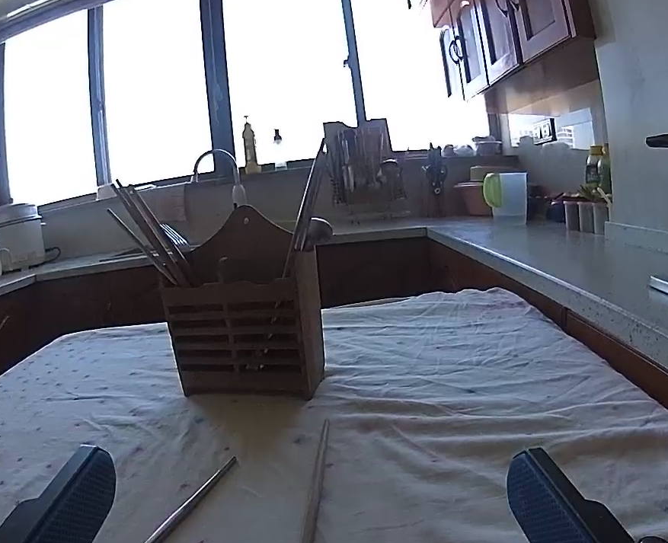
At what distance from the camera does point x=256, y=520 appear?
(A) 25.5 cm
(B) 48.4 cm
(A) 25.5 cm
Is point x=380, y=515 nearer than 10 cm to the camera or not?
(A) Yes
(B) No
(B) No
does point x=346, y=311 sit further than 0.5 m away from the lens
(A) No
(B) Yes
(B) Yes
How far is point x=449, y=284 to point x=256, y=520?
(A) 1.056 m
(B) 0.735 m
(A) 1.056 m
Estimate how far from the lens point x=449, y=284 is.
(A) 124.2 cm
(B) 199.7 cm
(A) 124.2 cm
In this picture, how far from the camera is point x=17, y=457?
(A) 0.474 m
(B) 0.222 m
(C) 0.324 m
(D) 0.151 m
(C) 0.324 m
